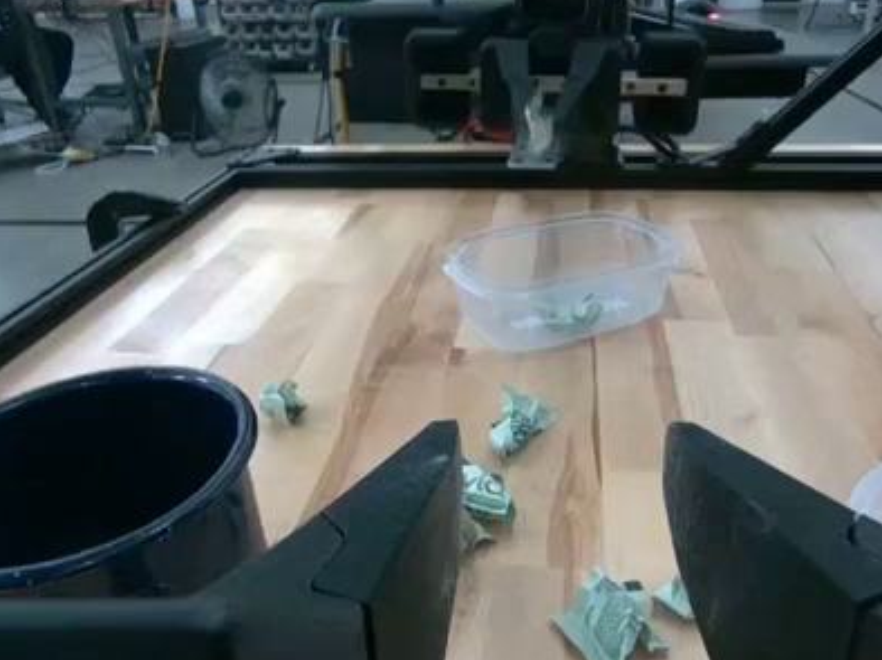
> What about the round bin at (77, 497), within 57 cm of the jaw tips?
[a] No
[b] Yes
b
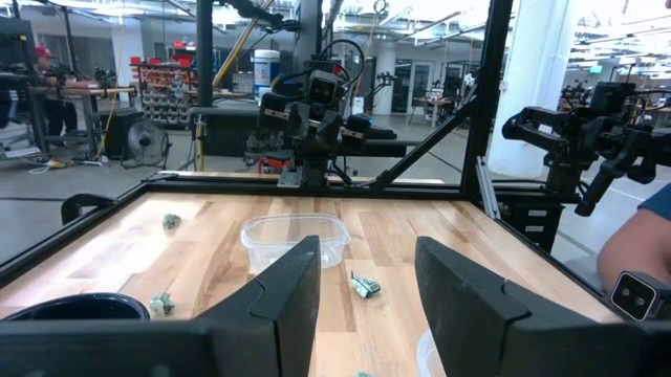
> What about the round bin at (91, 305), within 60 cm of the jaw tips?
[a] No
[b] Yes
b
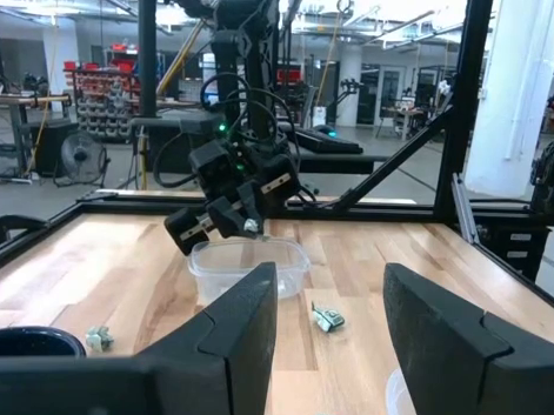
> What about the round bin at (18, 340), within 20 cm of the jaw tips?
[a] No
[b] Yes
a
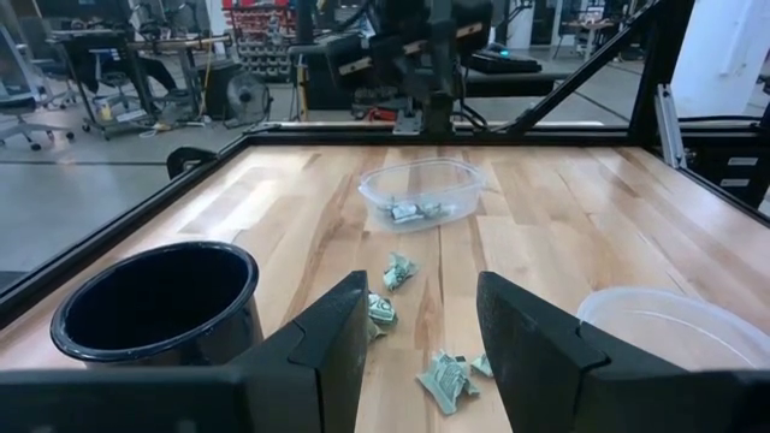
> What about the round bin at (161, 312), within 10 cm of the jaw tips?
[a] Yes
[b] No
b
